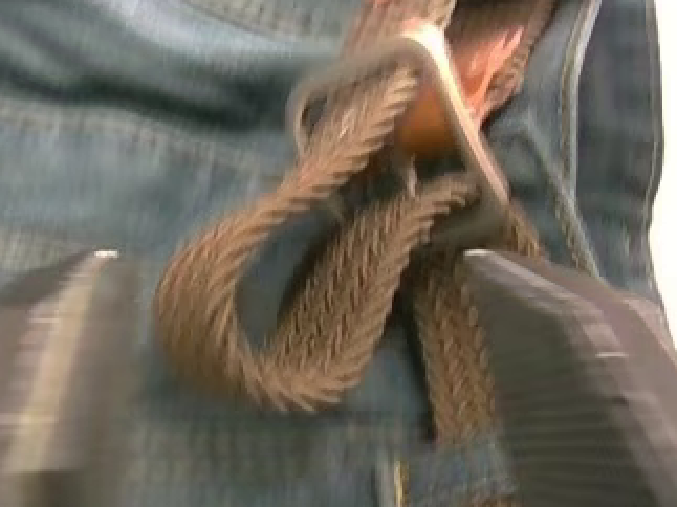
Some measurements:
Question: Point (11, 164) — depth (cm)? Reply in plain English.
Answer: Seen from the camera, point (11, 164) lies at a depth of 17 centimeters.

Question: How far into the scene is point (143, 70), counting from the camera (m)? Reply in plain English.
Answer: Seen from the camera, point (143, 70) lies at a depth of 0.20 meters.

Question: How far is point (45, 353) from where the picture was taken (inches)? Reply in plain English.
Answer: In this image, the depth of point (45, 353) is roughly 3 inches.

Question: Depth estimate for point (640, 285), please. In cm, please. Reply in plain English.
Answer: Point (640, 285) appears at a camera distance of 21 centimeters.

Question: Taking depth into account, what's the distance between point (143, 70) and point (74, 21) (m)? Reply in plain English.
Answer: The straight-line distance between point (143, 70) and point (74, 21) is 0.02 meters.

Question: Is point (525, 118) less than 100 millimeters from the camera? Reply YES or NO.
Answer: NO.

